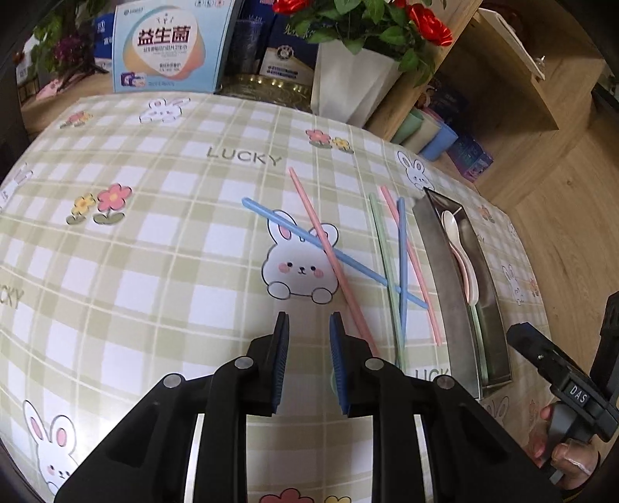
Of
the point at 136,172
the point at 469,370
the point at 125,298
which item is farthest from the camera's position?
the point at 136,172

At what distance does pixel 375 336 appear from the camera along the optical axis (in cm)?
20.1

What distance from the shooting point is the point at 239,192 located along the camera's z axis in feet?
0.76

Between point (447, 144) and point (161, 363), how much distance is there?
66.8 cm

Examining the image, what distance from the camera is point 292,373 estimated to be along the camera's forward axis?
0.16 meters

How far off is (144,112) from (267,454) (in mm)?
452

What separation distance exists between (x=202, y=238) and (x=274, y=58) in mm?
565

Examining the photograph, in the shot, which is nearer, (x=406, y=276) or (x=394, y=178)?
(x=406, y=276)

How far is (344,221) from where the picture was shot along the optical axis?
0.854 ft

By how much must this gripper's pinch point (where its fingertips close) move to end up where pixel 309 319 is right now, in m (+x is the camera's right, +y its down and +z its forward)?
(0.002, 0.016, 0.059)

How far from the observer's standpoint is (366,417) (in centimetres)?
15.9

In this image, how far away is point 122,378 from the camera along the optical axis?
114 mm

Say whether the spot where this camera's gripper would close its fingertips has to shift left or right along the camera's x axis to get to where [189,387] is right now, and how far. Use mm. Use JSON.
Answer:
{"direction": "left", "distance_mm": 41}

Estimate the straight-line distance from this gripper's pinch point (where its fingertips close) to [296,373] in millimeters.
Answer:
62

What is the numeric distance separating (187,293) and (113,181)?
0.16 m

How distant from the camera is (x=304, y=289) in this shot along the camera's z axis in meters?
0.20

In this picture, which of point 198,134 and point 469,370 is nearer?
point 469,370

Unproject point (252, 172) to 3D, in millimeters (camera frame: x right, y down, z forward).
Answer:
(-63, -95, 252)

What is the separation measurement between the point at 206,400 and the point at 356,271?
0.622 feet

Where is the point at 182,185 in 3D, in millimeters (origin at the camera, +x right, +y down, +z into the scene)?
(-129, -74, 213)

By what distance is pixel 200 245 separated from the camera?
189mm

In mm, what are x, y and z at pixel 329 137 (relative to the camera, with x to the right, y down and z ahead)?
(35, -194, 352)

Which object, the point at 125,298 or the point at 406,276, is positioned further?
the point at 406,276

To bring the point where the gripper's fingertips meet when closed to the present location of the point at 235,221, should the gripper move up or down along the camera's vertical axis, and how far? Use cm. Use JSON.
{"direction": "up", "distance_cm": 6.8}

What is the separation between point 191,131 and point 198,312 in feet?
0.80

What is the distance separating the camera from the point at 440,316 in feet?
0.79

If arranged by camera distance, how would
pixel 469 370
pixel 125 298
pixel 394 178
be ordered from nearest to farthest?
pixel 125 298 → pixel 469 370 → pixel 394 178
